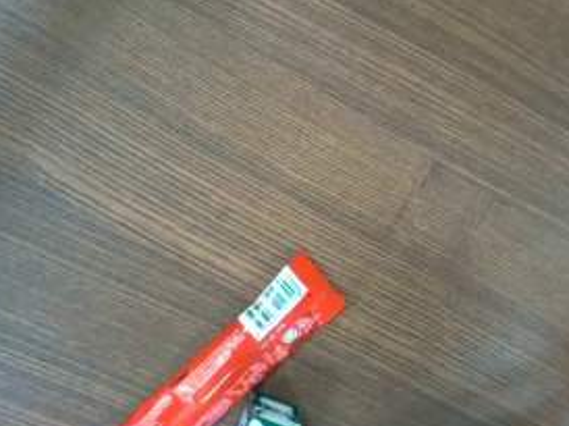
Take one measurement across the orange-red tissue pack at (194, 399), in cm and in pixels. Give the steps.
True span ~ 2.6 cm
Edge pixels: (174, 378), (214, 420)
Apparent span = sqrt((214 - 174)**2 + (420 - 378)**2) = 58 px
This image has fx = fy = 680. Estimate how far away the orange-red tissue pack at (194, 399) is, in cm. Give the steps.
Depth = focal length * true span / apparent span = 680 * 2.6 / 58 = 30.5 cm
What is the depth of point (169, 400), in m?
0.304
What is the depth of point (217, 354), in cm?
30.9
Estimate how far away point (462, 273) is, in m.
0.339
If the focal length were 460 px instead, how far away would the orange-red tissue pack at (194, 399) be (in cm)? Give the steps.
Depth = focal length * true span / apparent span = 460 * 2.6 / 58 = 20.6 cm
